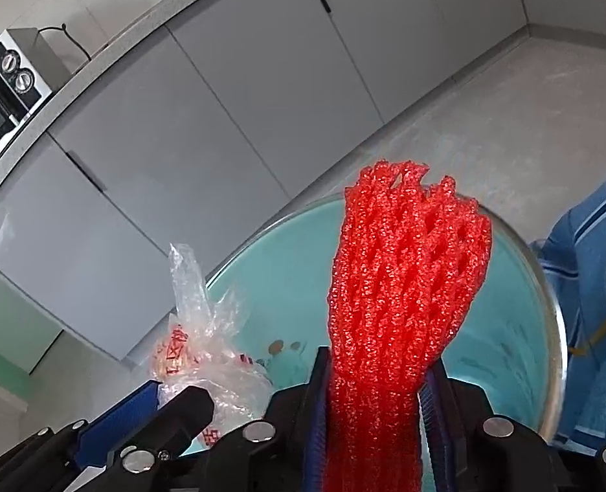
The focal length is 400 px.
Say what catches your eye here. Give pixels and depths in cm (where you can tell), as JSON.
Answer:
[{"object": "red foam net sleeve", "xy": [403, 285]}, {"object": "bag", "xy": [195, 349], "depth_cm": 18.2}]

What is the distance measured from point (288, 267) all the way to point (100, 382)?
1.411m

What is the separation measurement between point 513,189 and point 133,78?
1014 millimetres

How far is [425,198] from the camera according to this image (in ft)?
0.338

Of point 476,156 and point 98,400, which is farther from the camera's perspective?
point 98,400

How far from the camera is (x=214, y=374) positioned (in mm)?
174

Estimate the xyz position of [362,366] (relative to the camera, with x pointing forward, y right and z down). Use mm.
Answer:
(99, 15, 31)

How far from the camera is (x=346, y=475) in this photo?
0.094m

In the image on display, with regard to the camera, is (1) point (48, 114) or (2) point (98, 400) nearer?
(1) point (48, 114)

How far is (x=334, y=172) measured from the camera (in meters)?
1.290

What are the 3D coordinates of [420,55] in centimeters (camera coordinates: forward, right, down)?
(119.3, 37.1, -64.2)

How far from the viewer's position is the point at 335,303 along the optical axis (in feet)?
0.351

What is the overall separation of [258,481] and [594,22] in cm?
166.7

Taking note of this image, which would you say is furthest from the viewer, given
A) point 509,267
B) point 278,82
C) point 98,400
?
point 98,400

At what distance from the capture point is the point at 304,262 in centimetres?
27.2

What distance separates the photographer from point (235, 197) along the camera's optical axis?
116.1 centimetres

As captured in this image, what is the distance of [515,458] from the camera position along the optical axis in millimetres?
60
